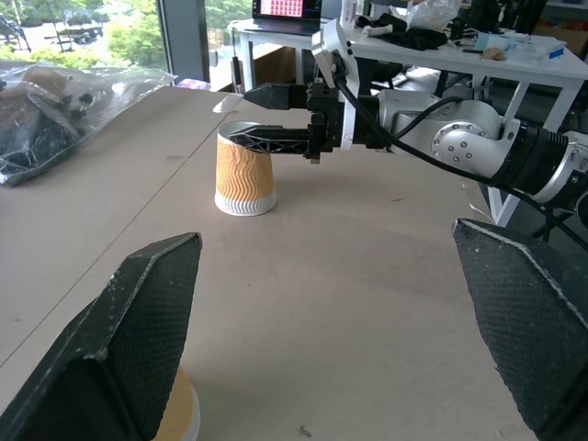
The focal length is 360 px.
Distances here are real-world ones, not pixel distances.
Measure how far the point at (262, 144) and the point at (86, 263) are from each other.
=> about 0.196 m
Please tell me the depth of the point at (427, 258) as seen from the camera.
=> about 0.353 m
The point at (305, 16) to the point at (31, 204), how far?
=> about 1.297 m
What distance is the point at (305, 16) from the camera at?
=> about 1.382 m
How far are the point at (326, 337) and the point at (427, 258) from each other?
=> about 0.137 m
